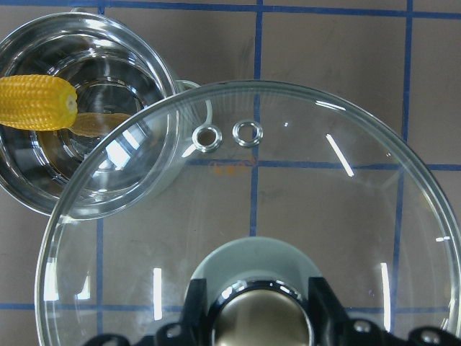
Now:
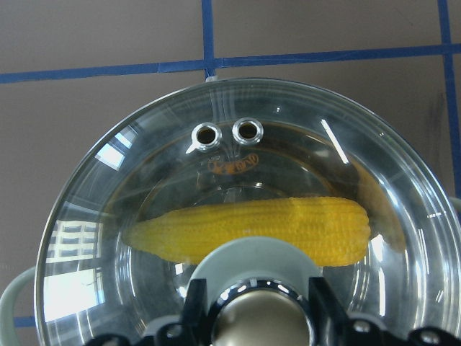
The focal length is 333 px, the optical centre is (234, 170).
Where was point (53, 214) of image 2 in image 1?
out of view
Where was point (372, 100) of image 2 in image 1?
[206, 38]
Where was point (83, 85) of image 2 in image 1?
[17, 11]
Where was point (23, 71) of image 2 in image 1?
out of view
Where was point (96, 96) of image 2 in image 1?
[26, 19]
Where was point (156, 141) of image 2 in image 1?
[37, 40]
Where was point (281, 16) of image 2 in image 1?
out of view
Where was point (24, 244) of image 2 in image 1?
out of view
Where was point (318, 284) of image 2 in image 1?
on the gripper
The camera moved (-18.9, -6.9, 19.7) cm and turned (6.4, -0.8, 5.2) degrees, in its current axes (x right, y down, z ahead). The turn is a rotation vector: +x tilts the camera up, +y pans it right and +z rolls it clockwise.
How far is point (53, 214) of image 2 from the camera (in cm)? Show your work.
Match in image 1: out of view, so can't triangulate
Depth ≈ 18.3 cm
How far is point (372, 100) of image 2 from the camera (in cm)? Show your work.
Match in image 1: (206, 38)
Lens distortion: small
Corrected for the turn = (206, 38) rotated by (-6.4, 0.8, -5.2) degrees = (202, 82)
Parallax in x = 202 - 372 = -170 px
Pixels from centre = 202 - 234 = -32 px
Depth = (focal length × move right - pixels from centre × move ahead) / parallax = (333 × (-18.9) - (-32) × 19.7) / (-170) = (-6293.7 - (-630.4)) / (-170) = -5663.3 / (-170) = 33.3 cm
